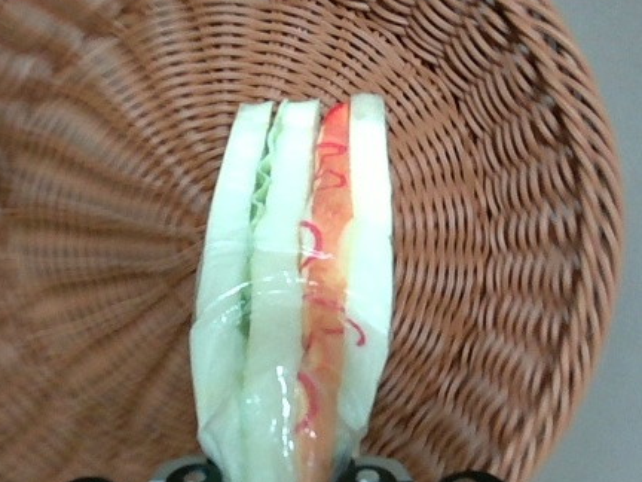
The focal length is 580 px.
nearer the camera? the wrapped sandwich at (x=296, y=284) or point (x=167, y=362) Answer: the wrapped sandwich at (x=296, y=284)
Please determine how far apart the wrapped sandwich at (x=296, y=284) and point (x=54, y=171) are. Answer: about 167 mm
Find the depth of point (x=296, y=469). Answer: about 118 mm
